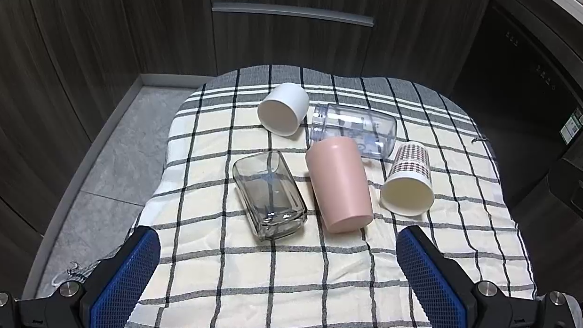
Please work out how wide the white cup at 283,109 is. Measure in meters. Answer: 0.086 meters.
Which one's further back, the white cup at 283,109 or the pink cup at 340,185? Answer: The white cup.
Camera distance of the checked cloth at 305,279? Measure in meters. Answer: 0.313 meters.
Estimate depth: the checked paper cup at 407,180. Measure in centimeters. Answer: 34.0 centimeters.
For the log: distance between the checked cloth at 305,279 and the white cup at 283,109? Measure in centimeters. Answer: 24.0 centimeters.
